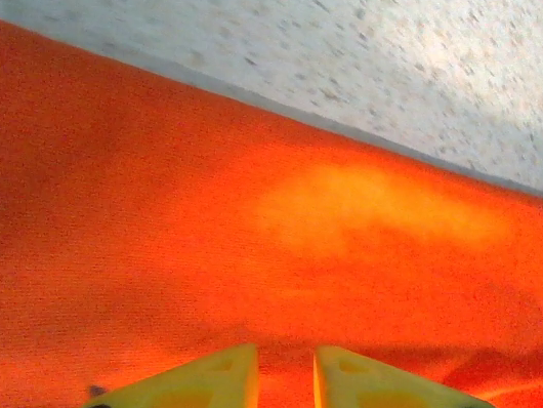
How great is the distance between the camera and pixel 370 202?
189mm

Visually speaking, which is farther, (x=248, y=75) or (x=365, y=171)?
(x=365, y=171)

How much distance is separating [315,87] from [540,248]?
201 mm

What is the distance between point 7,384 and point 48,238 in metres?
0.048

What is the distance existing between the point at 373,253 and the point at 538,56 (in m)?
0.167

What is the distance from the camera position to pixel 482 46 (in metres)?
0.217

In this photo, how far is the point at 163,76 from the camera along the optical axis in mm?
141

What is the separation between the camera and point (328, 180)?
176 mm

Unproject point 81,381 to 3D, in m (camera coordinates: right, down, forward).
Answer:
(-0.066, 0.061, 0.135)

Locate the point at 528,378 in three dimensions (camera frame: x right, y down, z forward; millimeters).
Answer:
(175, 119, 261)

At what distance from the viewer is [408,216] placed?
0.662 feet

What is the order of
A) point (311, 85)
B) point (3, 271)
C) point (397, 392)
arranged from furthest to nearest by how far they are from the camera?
point (311, 85)
point (3, 271)
point (397, 392)

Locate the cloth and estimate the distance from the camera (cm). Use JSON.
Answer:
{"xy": [259, 210], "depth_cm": 16.3}

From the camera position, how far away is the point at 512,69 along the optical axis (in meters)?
0.232

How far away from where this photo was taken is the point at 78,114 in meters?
0.127

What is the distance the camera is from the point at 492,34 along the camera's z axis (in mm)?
219

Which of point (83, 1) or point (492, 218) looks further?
point (492, 218)

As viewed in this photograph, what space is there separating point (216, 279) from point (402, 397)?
100 mm
